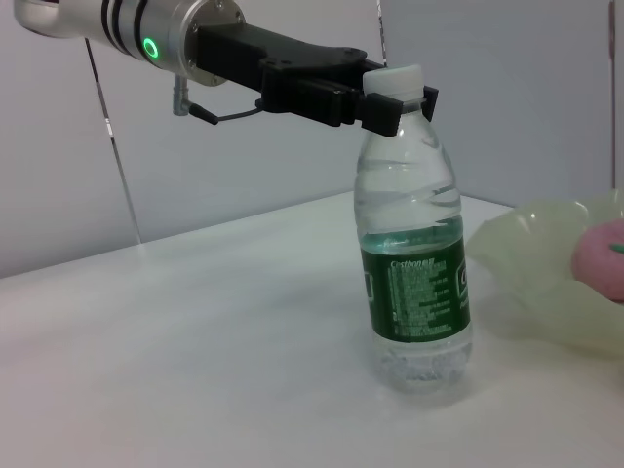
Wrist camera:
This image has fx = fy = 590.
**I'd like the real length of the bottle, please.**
19.6 centimetres

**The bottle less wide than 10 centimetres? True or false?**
true

